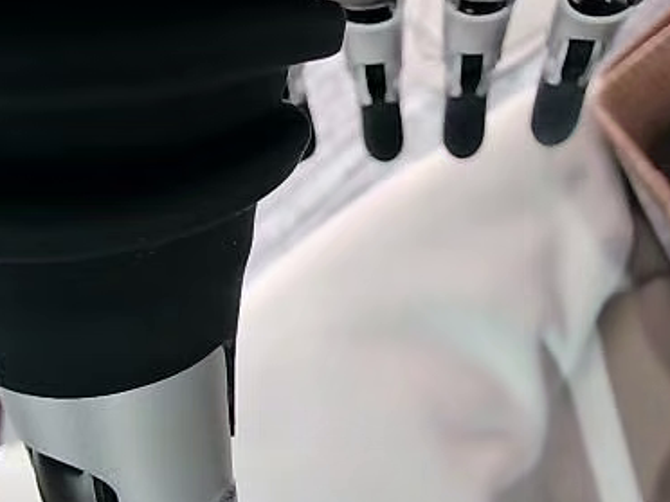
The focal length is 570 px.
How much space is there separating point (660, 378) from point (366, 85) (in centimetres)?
30.7

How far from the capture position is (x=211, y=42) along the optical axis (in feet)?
0.18

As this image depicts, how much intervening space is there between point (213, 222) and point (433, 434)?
0.810 feet

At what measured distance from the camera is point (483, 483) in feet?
0.89

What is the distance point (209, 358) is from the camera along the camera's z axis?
81 mm

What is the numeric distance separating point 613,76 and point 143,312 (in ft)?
1.61

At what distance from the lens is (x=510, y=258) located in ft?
1.19

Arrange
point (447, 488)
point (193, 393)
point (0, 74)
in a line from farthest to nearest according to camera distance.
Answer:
point (447, 488) → point (193, 393) → point (0, 74)

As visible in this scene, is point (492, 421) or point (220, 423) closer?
point (220, 423)

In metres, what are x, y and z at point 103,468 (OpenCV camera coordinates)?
(-0.032, 0.030, 0.080)

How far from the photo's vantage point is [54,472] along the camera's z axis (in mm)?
81

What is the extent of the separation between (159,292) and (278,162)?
21mm

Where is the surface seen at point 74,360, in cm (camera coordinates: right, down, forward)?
(-3.2, 1.4, 7.2)

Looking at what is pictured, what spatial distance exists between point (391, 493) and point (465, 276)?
0.14 m

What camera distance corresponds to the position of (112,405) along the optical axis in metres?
0.08

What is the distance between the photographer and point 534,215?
15.18 inches

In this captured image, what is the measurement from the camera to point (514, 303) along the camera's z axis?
34.4 cm

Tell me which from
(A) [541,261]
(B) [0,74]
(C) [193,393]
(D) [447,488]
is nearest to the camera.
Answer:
(B) [0,74]

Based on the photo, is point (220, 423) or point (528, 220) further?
point (528, 220)

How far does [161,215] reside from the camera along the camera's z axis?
6.1cm

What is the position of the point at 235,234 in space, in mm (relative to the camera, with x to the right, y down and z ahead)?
(-13, -2, 74)
